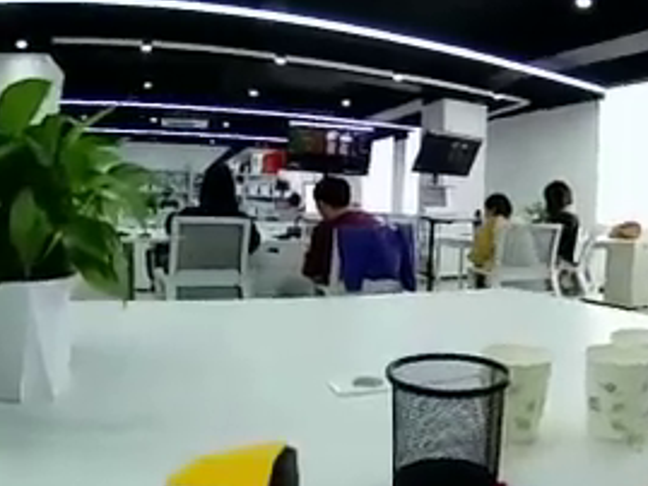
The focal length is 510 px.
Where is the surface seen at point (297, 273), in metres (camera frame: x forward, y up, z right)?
(3.247, -0.190, -0.171)

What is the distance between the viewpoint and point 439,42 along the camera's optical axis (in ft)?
14.967

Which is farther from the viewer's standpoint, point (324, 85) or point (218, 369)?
point (324, 85)

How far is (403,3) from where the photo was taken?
13.625 feet

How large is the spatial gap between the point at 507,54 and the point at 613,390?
17.785 feet

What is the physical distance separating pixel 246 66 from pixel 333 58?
1.082m

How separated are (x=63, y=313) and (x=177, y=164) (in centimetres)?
579.7

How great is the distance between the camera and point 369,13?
14.513 feet

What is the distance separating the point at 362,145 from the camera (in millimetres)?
3890

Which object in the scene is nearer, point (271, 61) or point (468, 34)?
point (468, 34)

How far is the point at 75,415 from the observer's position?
0.475 metres

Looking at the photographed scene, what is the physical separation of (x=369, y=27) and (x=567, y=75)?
2.298 meters

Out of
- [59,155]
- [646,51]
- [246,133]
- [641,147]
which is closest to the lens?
[59,155]

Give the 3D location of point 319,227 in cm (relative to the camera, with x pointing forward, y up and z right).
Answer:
(278.9, 8.4, -2.7)

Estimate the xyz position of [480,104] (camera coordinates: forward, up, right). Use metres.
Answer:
(5.604, 1.636, 1.789)

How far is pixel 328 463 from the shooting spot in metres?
0.408

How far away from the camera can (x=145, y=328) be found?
86.6 centimetres

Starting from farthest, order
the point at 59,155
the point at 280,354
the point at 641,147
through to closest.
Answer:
the point at 641,147, the point at 280,354, the point at 59,155

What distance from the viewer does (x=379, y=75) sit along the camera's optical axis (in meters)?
5.653

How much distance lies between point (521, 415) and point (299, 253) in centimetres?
294.7

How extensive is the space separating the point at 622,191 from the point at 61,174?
5511 millimetres

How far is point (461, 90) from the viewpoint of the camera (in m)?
5.507

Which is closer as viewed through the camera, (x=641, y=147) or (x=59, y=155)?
(x=59, y=155)
